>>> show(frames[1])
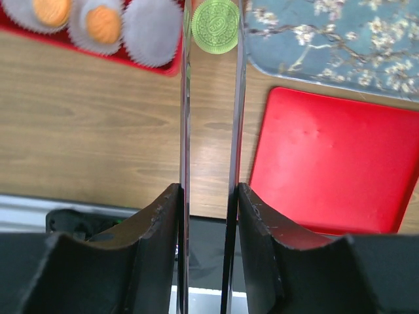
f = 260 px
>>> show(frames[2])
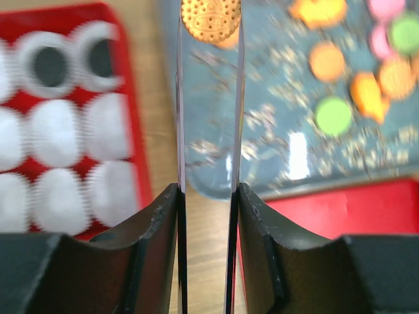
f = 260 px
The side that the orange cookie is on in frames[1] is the left.
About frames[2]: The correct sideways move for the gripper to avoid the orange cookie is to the left.
